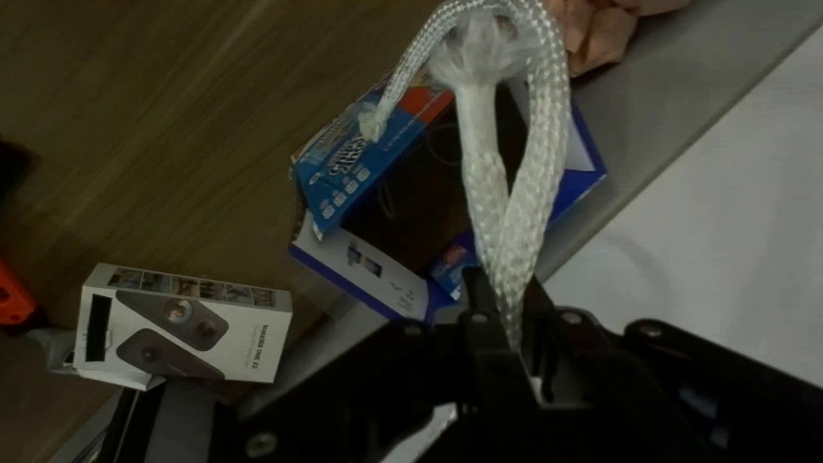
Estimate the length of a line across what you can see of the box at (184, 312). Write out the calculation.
Physical size ≈ 12.5 cm
Endpoints: (175, 375), (190, 277)
Apparent size = √((190 − 175)² + (375 − 277)²) = 99 px
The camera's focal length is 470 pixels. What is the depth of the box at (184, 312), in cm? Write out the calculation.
Distance from the camera = focal length × physical size ÷ apparent size = 470 × 12.5 ÷ 99 = 59.3 cm
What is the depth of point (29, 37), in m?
0.470
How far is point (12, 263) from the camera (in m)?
0.552
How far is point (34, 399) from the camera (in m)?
0.629
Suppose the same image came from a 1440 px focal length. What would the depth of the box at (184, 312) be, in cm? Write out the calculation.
Distance from the camera = focal length × physical size ÷ apparent size = 1440 × 12.5 ÷ 99 = 181.8 cm
